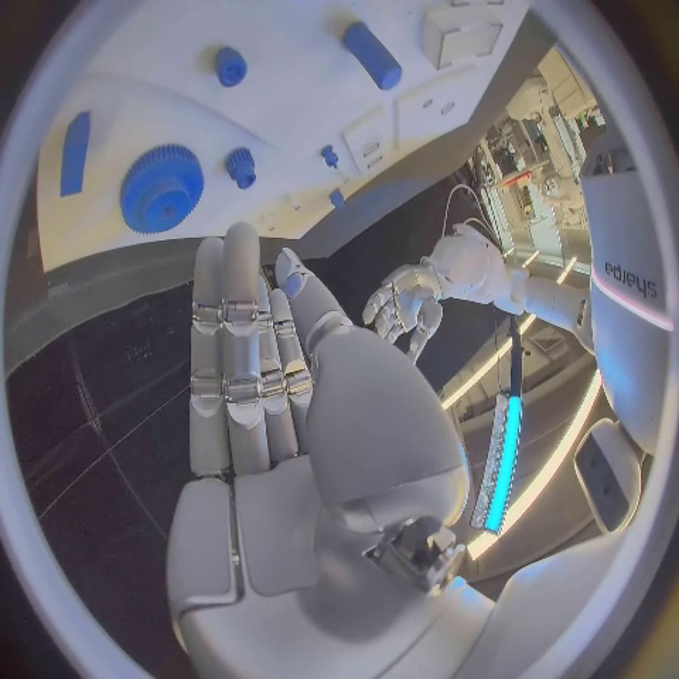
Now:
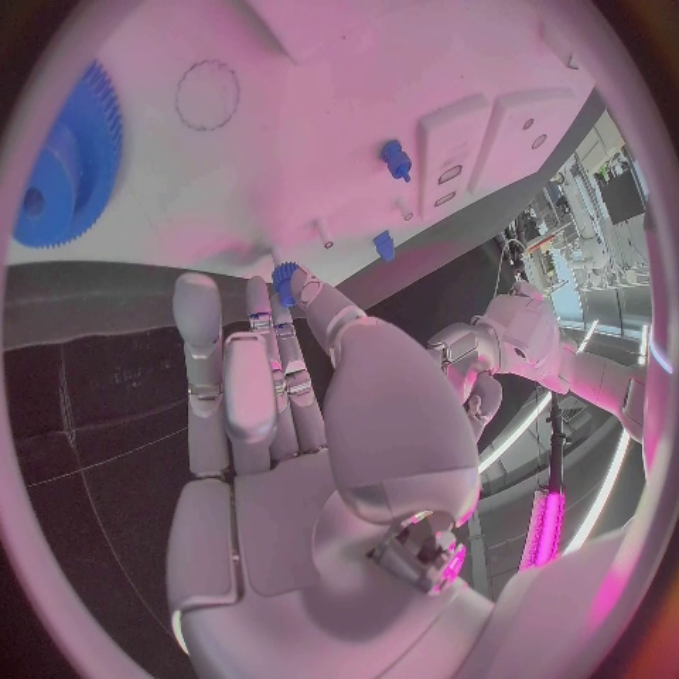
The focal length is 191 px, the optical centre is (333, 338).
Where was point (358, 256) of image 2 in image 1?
[319, 210]
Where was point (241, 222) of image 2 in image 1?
[247, 205]
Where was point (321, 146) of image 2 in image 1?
[287, 162]
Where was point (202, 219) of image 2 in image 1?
[228, 208]
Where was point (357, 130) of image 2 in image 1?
[305, 150]
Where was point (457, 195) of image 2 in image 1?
[385, 157]
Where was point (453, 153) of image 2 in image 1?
[368, 139]
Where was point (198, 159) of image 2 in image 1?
[231, 182]
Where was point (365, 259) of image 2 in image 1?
[325, 210]
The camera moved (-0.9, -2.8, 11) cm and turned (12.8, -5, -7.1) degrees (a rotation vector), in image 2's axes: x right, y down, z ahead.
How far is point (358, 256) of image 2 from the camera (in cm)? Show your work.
Same point in image 1: (319, 210)
Lens distortion: too large to triangulate
Depth ≈ 23.2 cm
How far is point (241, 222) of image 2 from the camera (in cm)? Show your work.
Same point in image 1: (247, 205)
Lens distortion: too large to triangulate
Depth ≈ 10.3 cm
